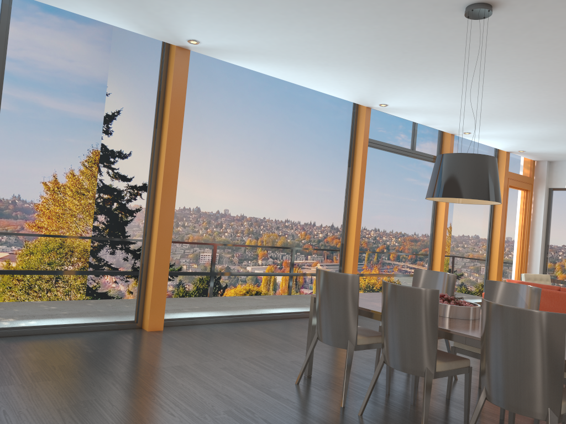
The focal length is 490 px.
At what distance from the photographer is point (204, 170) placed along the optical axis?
589 centimetres

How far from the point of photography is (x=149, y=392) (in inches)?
139

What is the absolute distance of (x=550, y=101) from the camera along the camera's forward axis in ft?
20.4

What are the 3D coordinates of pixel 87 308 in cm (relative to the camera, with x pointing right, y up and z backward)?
(-204, -105, -509)

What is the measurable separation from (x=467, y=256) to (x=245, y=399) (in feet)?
23.2

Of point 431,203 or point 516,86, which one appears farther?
point 431,203

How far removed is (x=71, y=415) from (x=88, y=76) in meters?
3.38

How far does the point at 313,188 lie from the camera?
6981 mm

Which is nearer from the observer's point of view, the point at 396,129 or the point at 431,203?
the point at 396,129

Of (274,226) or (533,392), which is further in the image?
(274,226)

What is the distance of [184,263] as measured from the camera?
5.77 meters

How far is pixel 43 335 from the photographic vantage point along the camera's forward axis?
4782 mm

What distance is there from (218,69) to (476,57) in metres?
2.93

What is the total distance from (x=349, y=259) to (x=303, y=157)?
67.0 inches

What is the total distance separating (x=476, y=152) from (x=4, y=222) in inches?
322

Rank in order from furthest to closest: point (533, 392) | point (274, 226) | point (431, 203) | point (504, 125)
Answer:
1. point (431, 203)
2. point (504, 125)
3. point (274, 226)
4. point (533, 392)

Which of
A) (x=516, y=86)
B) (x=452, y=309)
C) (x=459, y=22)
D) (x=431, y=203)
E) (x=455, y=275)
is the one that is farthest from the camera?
(x=431, y=203)

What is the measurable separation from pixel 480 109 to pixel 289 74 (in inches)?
111

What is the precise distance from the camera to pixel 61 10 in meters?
4.85

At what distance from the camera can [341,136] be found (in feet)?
23.9

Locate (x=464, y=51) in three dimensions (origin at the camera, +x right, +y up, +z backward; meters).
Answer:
(1.79, 1.54, -4.82)

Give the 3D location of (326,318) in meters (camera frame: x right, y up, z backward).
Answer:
(0.34, -0.86, -3.83)

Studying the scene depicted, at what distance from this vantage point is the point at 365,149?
7327 mm
